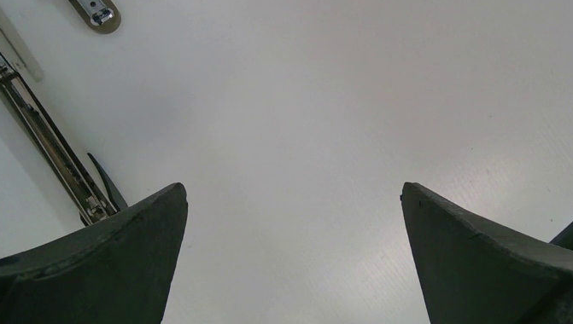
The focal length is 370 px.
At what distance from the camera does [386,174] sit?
1.095 feet

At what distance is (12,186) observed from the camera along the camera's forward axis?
0.300 meters

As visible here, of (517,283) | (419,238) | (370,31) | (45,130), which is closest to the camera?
(517,283)

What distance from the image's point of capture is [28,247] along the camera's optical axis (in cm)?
30.0

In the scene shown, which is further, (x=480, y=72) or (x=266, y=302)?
(x=480, y=72)

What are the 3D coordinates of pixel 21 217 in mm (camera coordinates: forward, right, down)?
(300, -211, 44)

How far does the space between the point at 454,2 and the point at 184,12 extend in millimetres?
254

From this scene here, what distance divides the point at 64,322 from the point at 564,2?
47.7 cm

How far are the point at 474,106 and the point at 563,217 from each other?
14.3cm

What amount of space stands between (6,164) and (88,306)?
283 millimetres

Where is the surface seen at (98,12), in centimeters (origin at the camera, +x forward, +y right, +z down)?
(29.7, -15.2, -12.1)

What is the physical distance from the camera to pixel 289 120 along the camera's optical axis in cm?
32.6

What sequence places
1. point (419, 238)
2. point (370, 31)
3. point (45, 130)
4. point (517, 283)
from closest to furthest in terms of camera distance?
point (517, 283), point (419, 238), point (45, 130), point (370, 31)

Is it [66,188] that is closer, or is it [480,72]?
[66,188]

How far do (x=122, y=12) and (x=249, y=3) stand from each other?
108 millimetres

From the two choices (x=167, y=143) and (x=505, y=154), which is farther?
(x=505, y=154)

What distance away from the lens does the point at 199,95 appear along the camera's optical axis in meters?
0.318

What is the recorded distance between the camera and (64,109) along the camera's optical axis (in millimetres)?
305

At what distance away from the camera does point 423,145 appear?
33.8cm

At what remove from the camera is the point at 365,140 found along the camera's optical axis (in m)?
0.333

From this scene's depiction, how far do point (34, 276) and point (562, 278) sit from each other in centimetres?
9.0

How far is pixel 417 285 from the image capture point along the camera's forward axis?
1.096ft

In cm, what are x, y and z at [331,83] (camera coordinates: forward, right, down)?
(33.0, 4.1, -7.1)
